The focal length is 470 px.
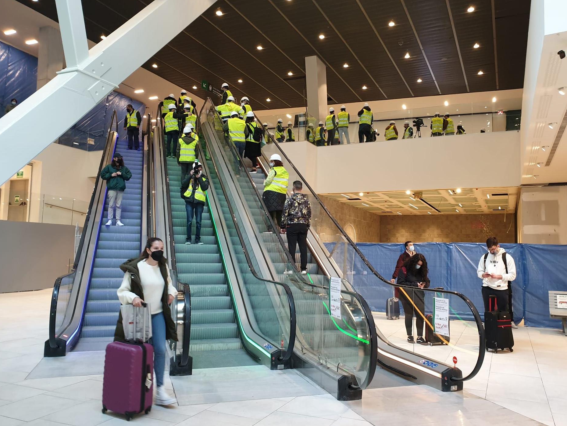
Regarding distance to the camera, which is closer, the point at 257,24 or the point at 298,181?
the point at 298,181

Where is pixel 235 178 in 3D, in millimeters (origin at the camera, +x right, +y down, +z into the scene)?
(-1080, -786, 10739)

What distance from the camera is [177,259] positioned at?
29.3 feet

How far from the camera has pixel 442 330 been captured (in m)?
5.91

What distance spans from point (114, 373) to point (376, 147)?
1397cm

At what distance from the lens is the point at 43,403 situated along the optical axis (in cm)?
451

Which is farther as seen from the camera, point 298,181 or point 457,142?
point 457,142

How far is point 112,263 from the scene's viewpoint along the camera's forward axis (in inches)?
356

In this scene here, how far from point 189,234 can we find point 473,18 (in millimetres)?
11907

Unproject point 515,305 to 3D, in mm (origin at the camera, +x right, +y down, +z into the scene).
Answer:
(5177, 2056, 10536)

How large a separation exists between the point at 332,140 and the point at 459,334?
12642 millimetres

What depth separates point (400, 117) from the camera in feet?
55.9

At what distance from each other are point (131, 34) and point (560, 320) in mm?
10124

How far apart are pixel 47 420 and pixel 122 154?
11202 millimetres

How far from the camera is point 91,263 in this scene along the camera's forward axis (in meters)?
8.50

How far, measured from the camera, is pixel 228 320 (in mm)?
7724

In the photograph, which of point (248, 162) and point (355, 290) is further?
point (248, 162)

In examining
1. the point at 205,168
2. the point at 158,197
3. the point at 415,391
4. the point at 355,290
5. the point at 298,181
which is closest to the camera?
the point at 415,391

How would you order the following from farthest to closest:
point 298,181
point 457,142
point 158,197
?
point 457,142 → point 158,197 → point 298,181

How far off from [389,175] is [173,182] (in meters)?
7.85

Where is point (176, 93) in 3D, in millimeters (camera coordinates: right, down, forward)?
(-5766, -6467, 25729)

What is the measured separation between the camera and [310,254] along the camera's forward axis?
8946mm

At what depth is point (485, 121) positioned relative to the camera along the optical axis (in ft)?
50.3
